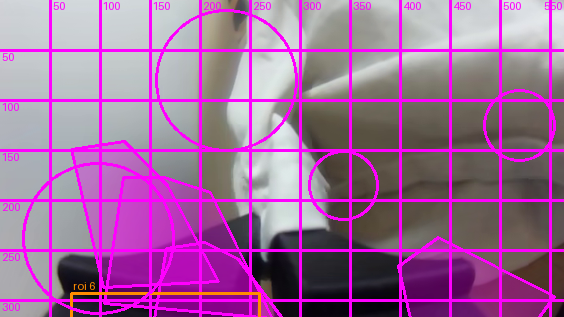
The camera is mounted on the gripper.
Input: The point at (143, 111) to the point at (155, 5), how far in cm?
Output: 35.8
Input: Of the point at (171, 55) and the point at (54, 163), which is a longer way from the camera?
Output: point at (171, 55)
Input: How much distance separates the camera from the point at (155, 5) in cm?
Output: 72.1
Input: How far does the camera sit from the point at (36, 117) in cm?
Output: 49.2
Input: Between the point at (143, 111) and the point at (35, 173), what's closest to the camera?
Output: point at (35, 173)
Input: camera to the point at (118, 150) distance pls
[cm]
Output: 58.7
